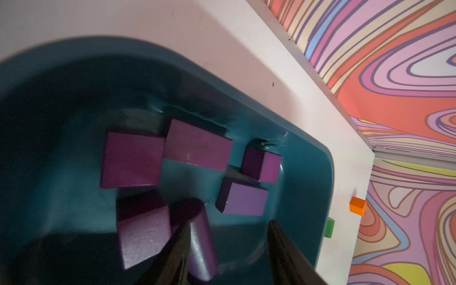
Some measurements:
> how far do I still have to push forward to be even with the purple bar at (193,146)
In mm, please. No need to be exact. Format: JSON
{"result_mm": 48}
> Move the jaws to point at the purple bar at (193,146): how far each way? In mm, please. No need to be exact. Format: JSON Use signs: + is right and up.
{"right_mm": -28, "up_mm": 27}
